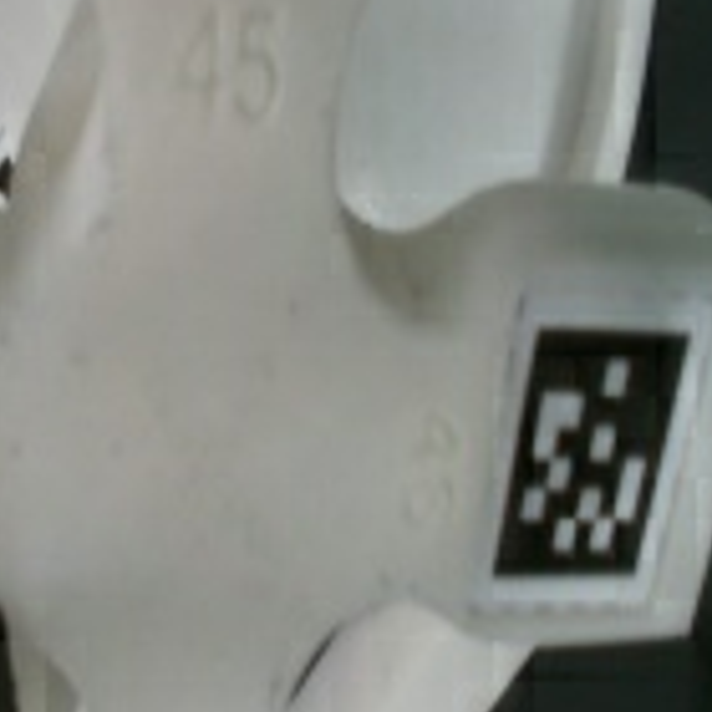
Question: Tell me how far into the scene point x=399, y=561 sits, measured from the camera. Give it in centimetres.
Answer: 9.2

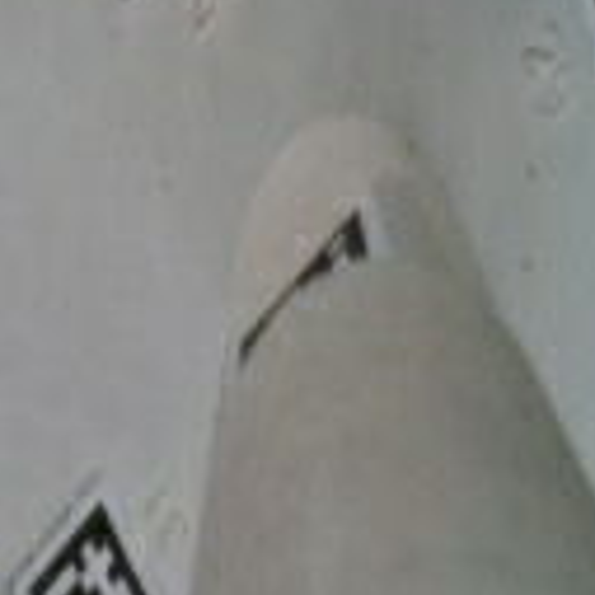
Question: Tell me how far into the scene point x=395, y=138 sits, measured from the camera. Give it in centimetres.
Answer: 13.6

